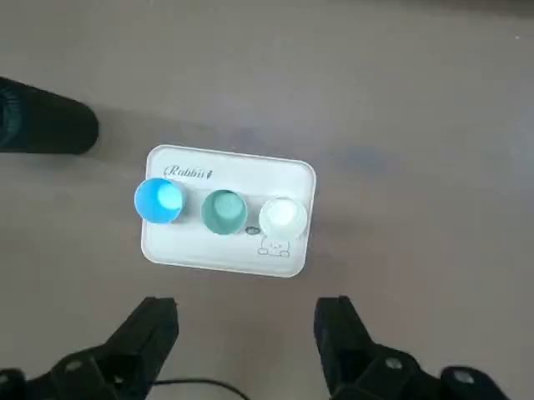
(1) Ignore everything else; how wide is the blue cup? Use cm. Tell me briefly.
Solution: I'd put it at 7.9 cm.
(2) Is the white tray's width bigger than 41 cm? (Y/N)
Solution: N
(3) If I drew a straight line from the black vase seen at x=46, y=127 to the white tray seen at x=193, y=252, how long would it be? Use cm. Tell me briefly.
Solution: Approximately 30.9 cm.
(4) In terms of distance to the camera, which is greater: the black vase or the blue cup? Tell me briefly.
Solution: Farther: the blue cup
(5) What's the depth of the white tray in this frame? Use cm. Tell me briefly.
Solution: Roughly 61.1 cm.
